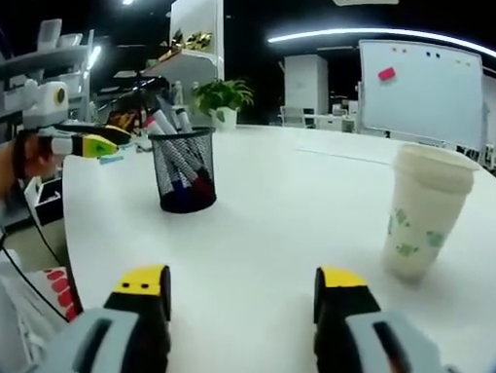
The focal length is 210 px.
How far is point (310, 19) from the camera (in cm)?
304.8
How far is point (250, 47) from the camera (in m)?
4.759
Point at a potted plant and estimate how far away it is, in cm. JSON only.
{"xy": [219, 97], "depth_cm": 103.4}
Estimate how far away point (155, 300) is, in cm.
6.5
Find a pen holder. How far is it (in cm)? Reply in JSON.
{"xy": [182, 156], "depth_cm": 22.8}
